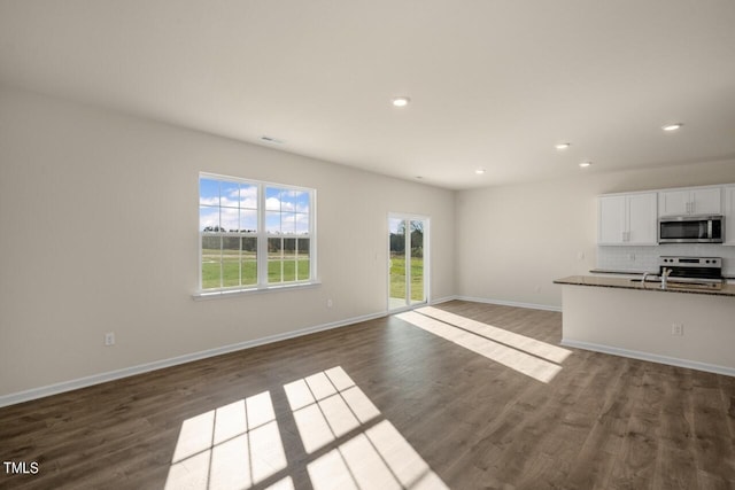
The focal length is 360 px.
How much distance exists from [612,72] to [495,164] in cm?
322

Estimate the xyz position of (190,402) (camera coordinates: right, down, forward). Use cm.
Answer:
(-157, 139, 317)

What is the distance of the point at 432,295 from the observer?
8.14 meters

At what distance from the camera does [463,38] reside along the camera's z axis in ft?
7.75

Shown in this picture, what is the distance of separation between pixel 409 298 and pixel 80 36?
6.46 m

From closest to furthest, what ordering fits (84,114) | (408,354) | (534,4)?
(534,4)
(84,114)
(408,354)

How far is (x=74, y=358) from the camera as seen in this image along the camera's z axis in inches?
135

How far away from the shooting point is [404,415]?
2.92 metres

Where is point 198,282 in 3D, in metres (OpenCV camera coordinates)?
(-2.05, 0.46, 4.33)

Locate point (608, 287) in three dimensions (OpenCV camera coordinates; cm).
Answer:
(309, 55, 459)

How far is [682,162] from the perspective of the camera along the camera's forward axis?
5887mm

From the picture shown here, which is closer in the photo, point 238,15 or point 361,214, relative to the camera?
point 238,15

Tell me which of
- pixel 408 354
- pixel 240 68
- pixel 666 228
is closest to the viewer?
pixel 240 68

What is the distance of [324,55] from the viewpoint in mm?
2594

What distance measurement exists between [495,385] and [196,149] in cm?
425

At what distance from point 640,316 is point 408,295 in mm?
4044

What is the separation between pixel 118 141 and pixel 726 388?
6.55 meters

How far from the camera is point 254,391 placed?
11.1ft

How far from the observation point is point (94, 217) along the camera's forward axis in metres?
3.57

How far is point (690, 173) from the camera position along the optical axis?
6.00 metres

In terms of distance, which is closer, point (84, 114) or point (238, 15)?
point (238, 15)

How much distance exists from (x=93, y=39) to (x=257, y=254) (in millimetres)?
3021
